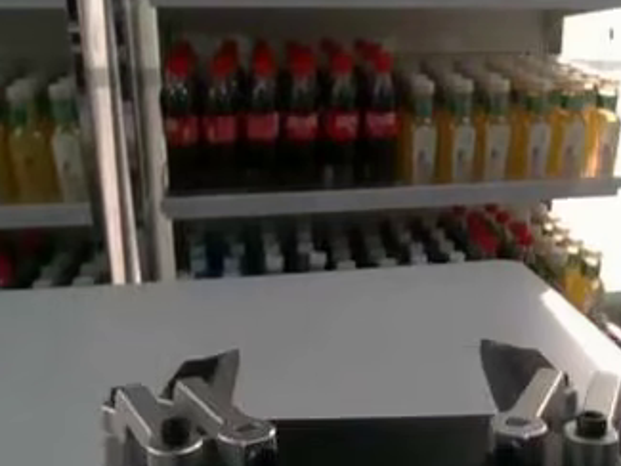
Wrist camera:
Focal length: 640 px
**Question:** is the spot at pixel (482, 407) behind the spot at pixel (402, 109) depth-wise
**Answer:** no

**Question:** is the spot at pixel (289, 354) behind the spot at pixel (415, 2) depth-wise
**Answer:** no

**Question:** is the spot at pixel (555, 268) behind the spot at pixel (480, 35) depth-wise
**Answer:** no

**Question:** Say the depth of the spot at pixel (549, 48). (in mm)
**Answer:** Looks like 1472 millimetres.

**Question:** Based on this photo, what's the distance between the spot at pixel (415, 2) and the spot at pixel (482, 407), in mm?
**Answer:** I'd say 822 millimetres.

